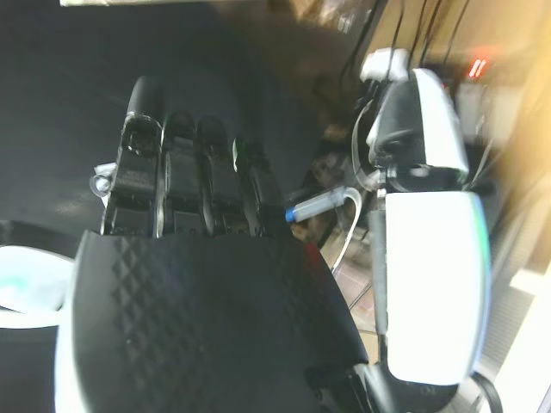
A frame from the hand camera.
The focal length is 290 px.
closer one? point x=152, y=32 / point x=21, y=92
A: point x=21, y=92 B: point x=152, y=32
A
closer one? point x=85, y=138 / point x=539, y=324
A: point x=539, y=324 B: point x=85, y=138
A
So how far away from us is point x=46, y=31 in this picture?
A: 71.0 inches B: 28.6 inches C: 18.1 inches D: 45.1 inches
C
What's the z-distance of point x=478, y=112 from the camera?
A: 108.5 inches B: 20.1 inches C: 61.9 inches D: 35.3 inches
B
